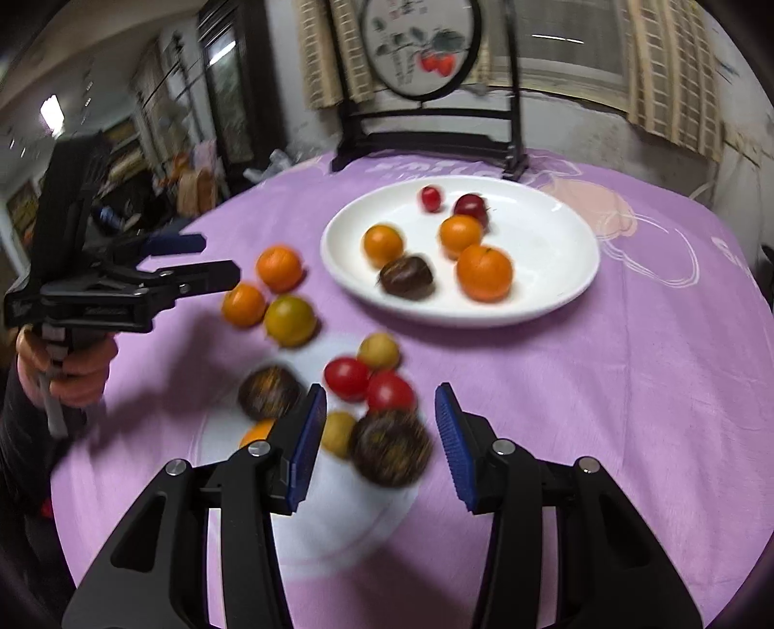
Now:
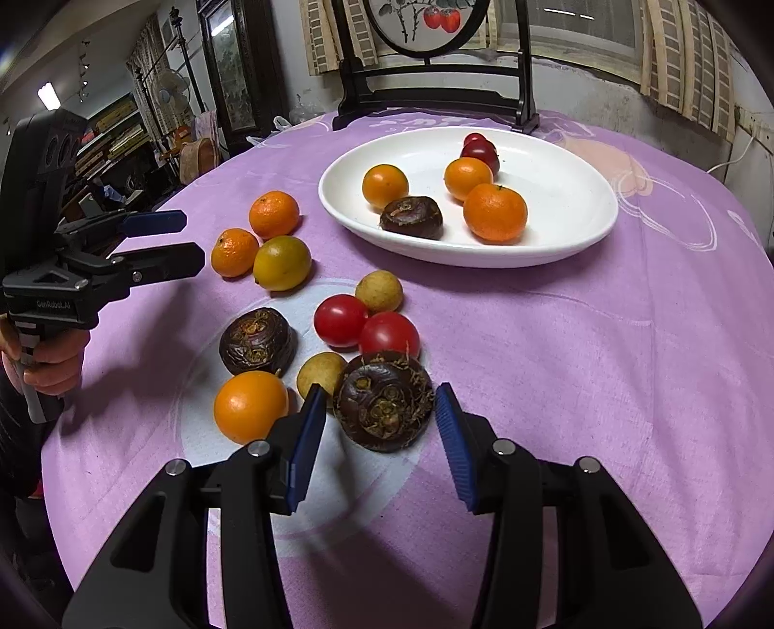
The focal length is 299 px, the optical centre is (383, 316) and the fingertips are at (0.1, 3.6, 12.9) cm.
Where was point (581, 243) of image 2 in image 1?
[564, 298]
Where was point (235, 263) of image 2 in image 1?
[246, 316]
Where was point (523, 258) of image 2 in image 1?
[508, 317]
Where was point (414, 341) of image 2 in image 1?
[411, 396]
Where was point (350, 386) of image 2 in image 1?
[363, 440]
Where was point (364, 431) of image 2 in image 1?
[378, 475]
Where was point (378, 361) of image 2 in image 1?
[384, 417]
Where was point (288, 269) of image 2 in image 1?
[296, 327]
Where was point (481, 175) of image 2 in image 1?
[471, 232]
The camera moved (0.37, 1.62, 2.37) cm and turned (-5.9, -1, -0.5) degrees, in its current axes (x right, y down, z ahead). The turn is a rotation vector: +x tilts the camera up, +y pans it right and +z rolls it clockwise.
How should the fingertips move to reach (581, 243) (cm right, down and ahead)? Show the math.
Same point in image 1: (564, 298)
Lens distortion: too large to triangulate
Depth by eye ≈ 13.6 cm
Right of the camera ≈ 11.1 cm
Down from the camera ≈ -4.1 cm
Offset = (right, down, depth) - fingertips = (11.1, -4.1, 13.6) - (0.1, 3.6, 12.9) = (11.0, -7.7, 0.7) cm
Between the fingers? no
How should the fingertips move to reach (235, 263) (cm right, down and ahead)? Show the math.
Same point in image 1: (246, 316)
Lens distortion: too large to triangulate
Depth by eye ≈ 21.1 cm
Right of the camera ≈ -11.6 cm
Down from the camera ≈ -4.1 cm
Offset = (right, down, depth) - fingertips = (-11.6, -4.1, 21.1) - (0.1, 3.6, 12.9) = (-11.7, -7.7, 8.2) cm
Between the fingers? no
